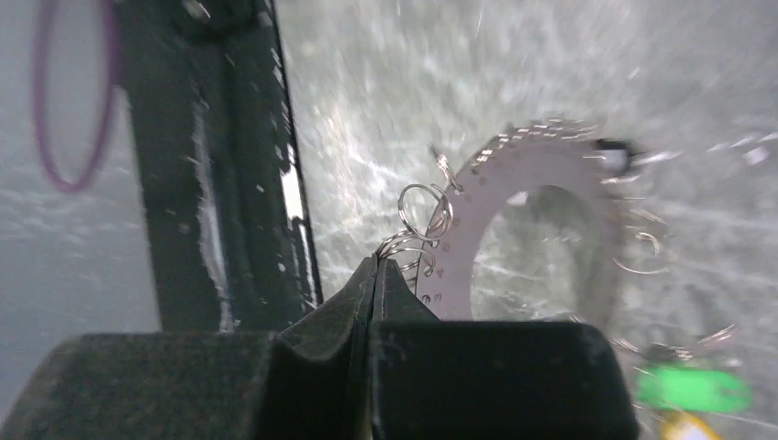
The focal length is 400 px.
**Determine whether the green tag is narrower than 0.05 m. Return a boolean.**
true

